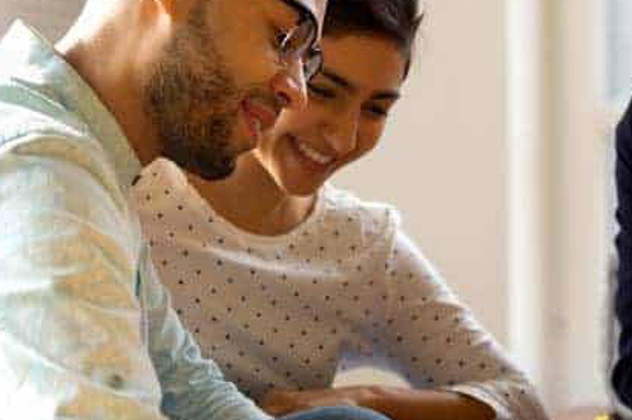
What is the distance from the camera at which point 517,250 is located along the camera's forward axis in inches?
147

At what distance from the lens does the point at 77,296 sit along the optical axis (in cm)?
128

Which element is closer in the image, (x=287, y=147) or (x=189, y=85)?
(x=189, y=85)

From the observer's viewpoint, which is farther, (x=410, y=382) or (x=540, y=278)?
(x=540, y=278)

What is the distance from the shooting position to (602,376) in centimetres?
373

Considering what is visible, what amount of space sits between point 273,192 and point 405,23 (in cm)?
29

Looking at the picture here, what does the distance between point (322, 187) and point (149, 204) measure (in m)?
0.27

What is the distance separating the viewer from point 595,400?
3748mm

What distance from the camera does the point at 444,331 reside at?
237cm

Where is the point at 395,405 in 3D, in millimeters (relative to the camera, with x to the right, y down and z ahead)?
(100, 248, 2248)

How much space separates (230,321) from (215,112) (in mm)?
794

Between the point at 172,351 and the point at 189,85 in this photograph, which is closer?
the point at 189,85

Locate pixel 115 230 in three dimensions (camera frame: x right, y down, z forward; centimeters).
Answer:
(-15, 2, 135)

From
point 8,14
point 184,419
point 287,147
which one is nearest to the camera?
point 184,419

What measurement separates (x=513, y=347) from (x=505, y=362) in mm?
1315

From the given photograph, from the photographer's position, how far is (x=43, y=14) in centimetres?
369

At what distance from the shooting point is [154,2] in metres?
1.49

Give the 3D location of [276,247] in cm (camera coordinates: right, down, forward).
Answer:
(-5, 5, 230)

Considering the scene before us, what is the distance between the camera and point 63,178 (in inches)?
52.1

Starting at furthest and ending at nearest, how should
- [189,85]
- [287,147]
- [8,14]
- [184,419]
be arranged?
[8,14], [287,147], [184,419], [189,85]

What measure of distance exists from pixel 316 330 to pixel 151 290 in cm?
58

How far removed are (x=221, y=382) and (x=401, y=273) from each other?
0.60 meters

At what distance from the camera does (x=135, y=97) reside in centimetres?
151
